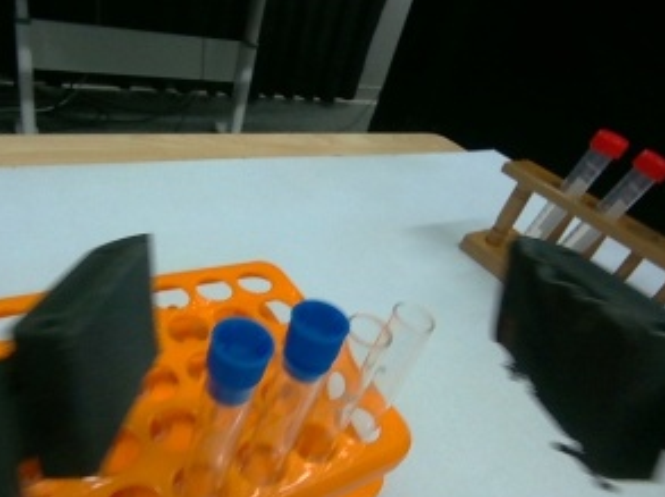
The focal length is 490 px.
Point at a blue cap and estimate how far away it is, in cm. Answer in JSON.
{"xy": [318, 323], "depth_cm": 13.6}
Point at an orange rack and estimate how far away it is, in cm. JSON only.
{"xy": [325, 489], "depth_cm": 17.3}
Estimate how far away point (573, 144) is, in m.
1.122
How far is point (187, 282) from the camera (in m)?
0.241
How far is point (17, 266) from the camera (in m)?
0.289
